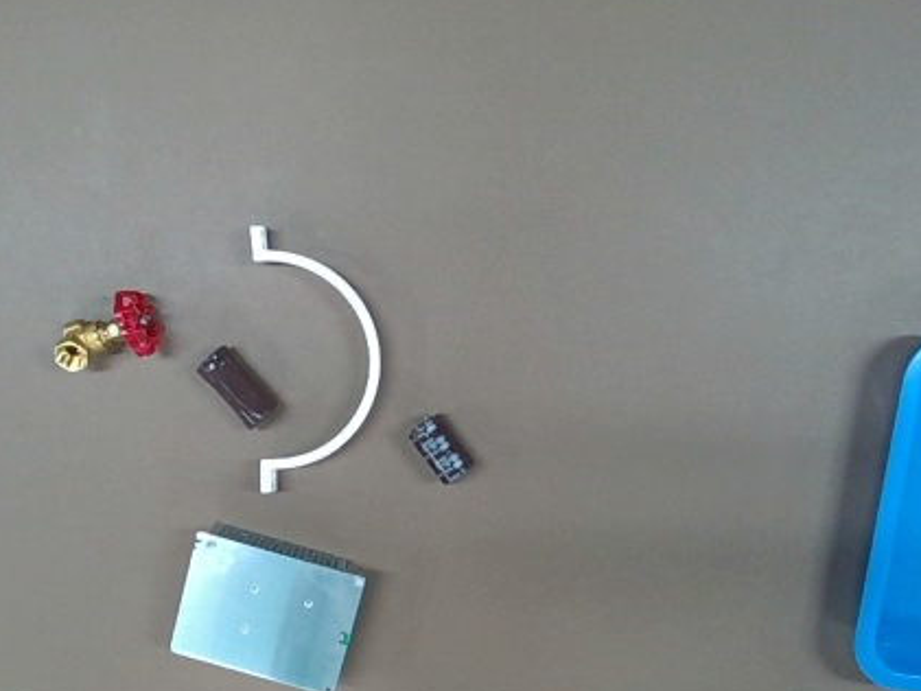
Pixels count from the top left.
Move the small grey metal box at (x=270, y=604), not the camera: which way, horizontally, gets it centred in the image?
right

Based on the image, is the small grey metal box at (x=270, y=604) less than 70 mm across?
no

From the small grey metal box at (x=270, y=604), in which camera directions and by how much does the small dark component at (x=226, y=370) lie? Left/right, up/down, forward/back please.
33 mm to the left, 175 mm up, 3 mm forward

